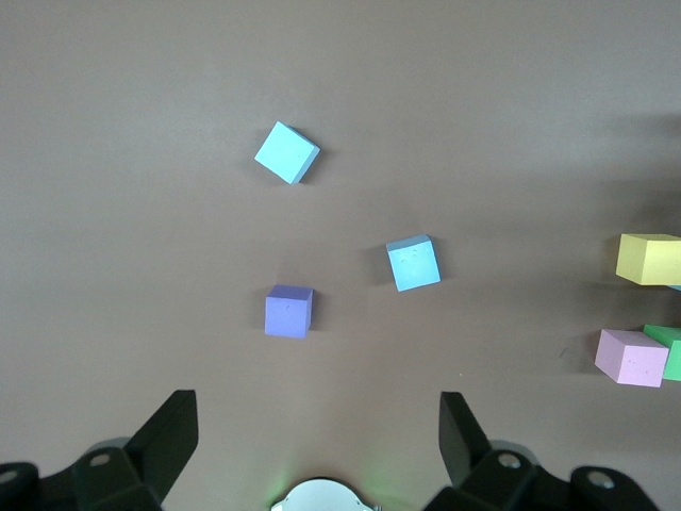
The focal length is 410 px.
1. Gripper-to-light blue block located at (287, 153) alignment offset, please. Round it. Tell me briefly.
Correction is 3 inches to the left and 7 inches up.
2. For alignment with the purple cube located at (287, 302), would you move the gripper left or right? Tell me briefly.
For the purple cube located at (287, 302), it's left.
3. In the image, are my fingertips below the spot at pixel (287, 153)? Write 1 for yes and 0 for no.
1.
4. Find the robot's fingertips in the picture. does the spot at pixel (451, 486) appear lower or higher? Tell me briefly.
In the picture, the spot at pixel (451, 486) appears lower than the robot's fingertips.
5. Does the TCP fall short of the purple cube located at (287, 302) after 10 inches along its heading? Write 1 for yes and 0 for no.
1
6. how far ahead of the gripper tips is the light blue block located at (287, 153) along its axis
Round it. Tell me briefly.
Estimated 16 inches.
